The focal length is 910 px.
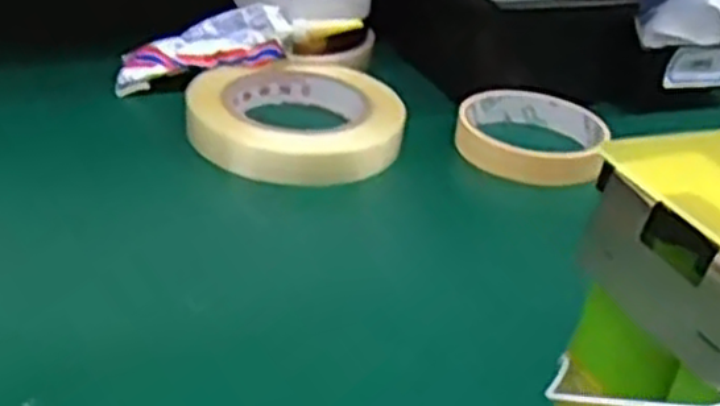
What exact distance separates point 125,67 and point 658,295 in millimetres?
414

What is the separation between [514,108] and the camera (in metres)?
0.567

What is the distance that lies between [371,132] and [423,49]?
0.451 feet

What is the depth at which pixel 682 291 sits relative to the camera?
0.194m

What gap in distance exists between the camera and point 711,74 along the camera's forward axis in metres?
0.591

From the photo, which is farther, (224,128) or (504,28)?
(504,28)

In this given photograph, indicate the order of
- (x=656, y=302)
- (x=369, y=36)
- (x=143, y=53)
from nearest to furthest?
(x=656, y=302) < (x=143, y=53) < (x=369, y=36)

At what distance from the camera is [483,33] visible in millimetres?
582

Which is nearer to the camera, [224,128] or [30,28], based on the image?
[224,128]

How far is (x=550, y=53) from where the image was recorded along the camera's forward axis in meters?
0.585

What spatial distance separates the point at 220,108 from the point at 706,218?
13.17 inches

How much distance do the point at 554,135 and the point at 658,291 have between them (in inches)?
14.67

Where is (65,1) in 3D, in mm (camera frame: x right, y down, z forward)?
(-195, -133, 591)

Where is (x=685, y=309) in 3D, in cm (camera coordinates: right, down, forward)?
(6.8, 2.2, 19.3)

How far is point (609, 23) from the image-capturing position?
1.860 ft

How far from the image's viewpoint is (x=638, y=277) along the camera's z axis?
204 mm

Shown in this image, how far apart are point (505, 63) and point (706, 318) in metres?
0.415

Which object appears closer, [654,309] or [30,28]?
[654,309]

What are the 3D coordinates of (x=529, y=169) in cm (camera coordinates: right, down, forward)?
(9.2, -1.8, 50.1)

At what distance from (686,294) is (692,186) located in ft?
0.084

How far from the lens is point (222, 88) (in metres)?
0.520

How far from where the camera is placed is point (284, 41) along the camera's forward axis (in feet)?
1.756

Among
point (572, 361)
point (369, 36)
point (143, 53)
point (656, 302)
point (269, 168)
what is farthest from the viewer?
point (369, 36)
